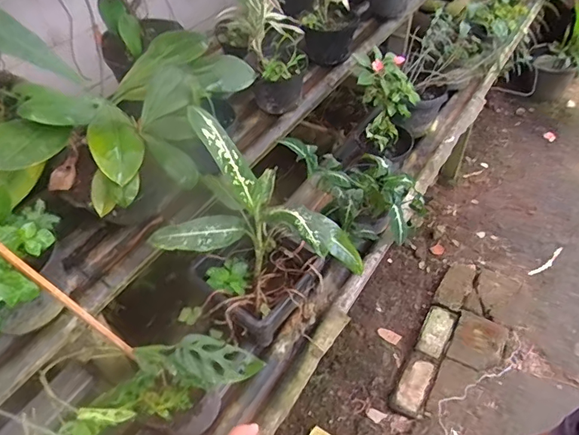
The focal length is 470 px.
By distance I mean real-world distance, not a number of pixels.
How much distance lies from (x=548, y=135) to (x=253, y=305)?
6.841 feet

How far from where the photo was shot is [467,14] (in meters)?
1.795

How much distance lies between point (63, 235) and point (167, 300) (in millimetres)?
908

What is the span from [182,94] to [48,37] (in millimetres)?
980

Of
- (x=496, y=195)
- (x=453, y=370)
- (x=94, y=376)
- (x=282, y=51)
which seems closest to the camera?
(x=94, y=376)

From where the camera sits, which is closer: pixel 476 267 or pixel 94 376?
pixel 94 376

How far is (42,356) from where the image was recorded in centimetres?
88.0

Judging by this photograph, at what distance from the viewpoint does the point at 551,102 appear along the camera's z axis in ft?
8.117

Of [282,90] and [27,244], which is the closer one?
[27,244]

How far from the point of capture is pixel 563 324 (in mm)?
1649

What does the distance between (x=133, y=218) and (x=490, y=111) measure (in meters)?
2.167

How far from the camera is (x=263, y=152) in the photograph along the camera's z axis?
3.948 feet

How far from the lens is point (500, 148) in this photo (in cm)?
235.9

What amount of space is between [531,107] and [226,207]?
82.72 inches

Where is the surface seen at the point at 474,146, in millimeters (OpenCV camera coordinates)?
(948, -364, 2339)

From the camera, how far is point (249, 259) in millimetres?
1174

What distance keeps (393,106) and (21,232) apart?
1.021m

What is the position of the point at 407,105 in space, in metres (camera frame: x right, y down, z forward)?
(0.357, -0.339, 1.397)

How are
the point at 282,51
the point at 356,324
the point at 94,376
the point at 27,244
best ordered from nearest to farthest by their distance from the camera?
1. the point at 27,244
2. the point at 94,376
3. the point at 282,51
4. the point at 356,324

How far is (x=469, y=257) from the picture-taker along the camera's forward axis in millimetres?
1876

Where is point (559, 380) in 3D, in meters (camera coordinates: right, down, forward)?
(0.919, 0.553, 1.527)

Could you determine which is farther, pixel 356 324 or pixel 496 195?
pixel 496 195

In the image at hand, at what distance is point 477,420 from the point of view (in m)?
1.433
